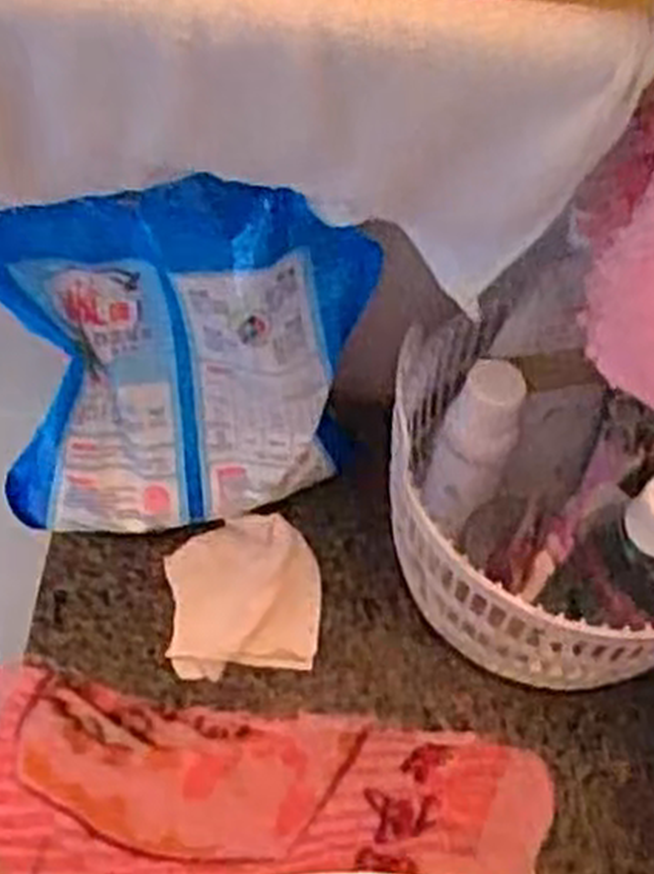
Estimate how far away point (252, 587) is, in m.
0.703
